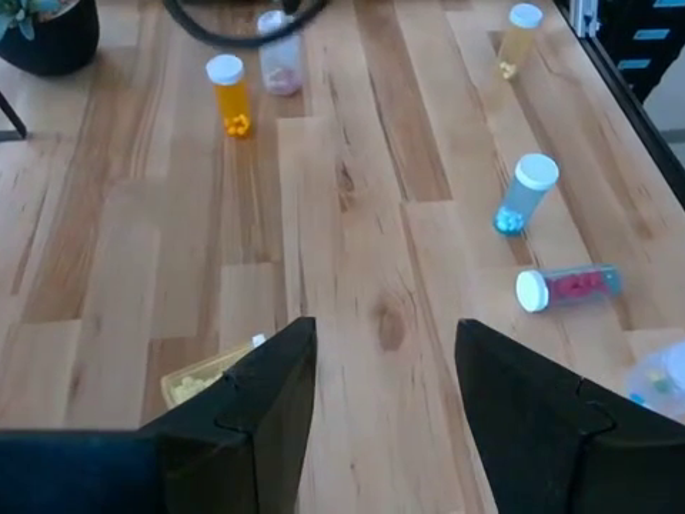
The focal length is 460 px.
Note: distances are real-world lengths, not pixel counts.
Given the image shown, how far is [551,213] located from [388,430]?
21.1 centimetres

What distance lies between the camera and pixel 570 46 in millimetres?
477

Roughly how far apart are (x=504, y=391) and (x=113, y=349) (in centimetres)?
27.7

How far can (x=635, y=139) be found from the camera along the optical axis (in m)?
0.405

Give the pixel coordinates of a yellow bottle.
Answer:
(214, 374)

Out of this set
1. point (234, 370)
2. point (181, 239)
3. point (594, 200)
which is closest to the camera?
point (234, 370)

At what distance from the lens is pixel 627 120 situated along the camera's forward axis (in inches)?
16.42

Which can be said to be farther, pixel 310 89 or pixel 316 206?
pixel 310 89

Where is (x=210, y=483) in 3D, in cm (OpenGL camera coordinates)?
(-1.2, -2.0, -4.1)

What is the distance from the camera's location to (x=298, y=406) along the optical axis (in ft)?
0.264

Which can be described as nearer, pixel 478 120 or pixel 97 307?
pixel 97 307

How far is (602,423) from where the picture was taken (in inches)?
2.37

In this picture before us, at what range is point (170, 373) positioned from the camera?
0.286 m

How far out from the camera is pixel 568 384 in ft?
0.237

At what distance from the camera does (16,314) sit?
305 millimetres

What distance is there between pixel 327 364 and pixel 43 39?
0.346m

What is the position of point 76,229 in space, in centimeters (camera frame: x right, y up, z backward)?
(-19.5, 2.0, -34.1)

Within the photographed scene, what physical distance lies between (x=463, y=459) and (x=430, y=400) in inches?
1.46
